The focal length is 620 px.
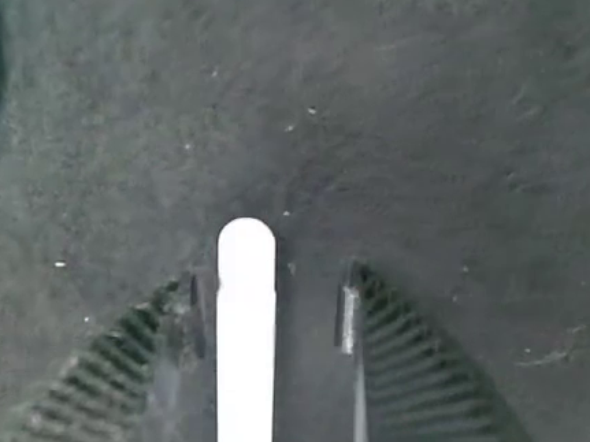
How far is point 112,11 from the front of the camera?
0.113 m

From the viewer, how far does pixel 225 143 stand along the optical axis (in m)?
0.125

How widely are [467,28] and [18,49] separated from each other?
85 mm

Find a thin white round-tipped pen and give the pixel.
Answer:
[247,366]

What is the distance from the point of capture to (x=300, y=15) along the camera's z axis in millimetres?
116

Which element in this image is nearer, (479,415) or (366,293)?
(479,415)

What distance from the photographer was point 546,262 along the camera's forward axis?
14.3 cm

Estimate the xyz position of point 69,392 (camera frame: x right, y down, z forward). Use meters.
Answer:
(-0.034, 0.026, 0.093)

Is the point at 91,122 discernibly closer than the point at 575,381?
Yes

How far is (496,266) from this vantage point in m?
0.142

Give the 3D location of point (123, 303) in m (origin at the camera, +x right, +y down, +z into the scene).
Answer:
(-0.038, 0.018, 0.137)

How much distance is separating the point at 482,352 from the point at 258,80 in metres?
0.084

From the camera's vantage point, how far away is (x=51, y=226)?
12.8 cm

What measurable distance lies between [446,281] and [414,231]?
0.049 ft

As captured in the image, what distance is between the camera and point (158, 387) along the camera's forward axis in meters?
0.099

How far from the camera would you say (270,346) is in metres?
0.140

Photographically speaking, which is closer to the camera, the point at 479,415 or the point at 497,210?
the point at 479,415
